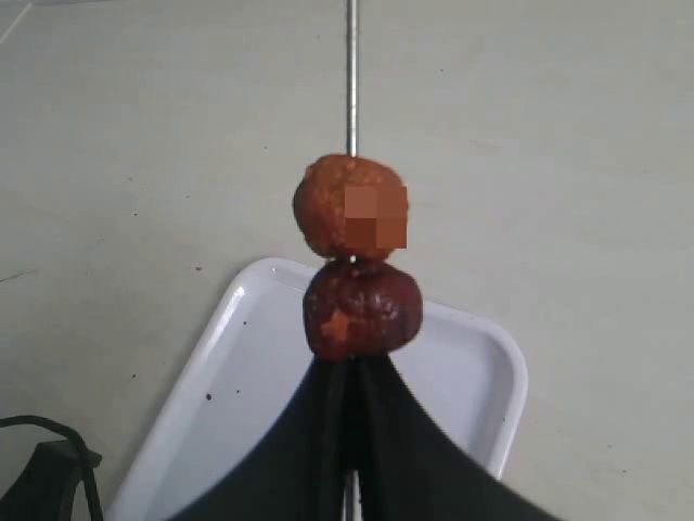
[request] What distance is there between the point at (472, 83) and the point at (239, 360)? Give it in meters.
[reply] 0.235 meters.
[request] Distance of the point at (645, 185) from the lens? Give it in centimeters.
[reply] 27.7 centimeters.
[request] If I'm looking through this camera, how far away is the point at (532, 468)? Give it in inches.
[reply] 9.4 inches.
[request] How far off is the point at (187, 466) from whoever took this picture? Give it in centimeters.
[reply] 30.7 centimeters.
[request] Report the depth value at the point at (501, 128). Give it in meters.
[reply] 0.331 meters.
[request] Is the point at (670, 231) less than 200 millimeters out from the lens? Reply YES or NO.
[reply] NO.
